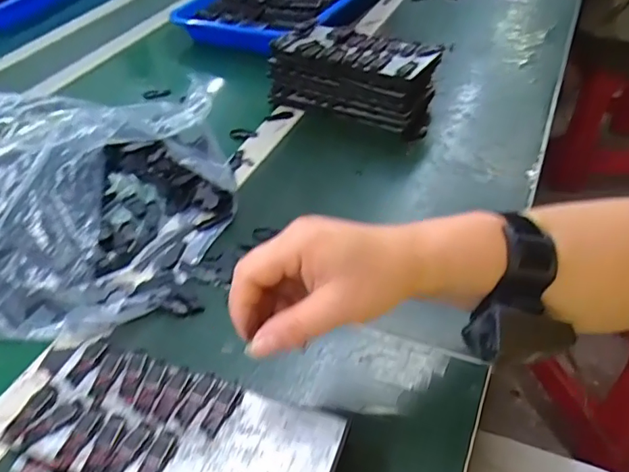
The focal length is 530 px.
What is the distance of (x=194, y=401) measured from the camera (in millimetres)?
328

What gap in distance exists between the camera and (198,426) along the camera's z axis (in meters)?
0.320

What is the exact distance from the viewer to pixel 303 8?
878mm

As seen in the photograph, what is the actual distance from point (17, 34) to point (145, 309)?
104.4 centimetres

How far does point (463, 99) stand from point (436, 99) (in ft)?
0.151

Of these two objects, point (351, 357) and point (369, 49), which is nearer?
point (351, 357)

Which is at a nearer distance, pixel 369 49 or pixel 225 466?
pixel 225 466

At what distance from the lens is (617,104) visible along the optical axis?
1.854m

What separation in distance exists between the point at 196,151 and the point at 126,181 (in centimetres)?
9.2

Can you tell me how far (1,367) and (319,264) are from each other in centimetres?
37.8

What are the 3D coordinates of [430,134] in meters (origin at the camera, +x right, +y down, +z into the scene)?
(0.139, -0.121, 0.632)

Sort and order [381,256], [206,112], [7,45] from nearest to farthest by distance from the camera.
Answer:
[381,256] → [206,112] → [7,45]

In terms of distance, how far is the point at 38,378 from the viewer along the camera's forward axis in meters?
0.413

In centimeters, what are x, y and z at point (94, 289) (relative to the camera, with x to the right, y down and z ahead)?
(-19.3, 4.7, 46.6)

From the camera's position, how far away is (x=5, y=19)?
1122mm

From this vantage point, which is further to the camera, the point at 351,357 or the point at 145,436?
the point at 351,357

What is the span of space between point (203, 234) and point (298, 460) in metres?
0.270

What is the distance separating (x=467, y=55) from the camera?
0.800 metres

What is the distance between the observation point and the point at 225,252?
503 millimetres

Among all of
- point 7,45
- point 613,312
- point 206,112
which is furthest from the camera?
point 7,45

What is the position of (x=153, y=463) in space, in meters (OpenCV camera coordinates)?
(-0.092, 0.130, 0.300)

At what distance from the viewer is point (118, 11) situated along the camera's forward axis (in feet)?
4.286

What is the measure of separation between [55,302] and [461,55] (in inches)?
25.60
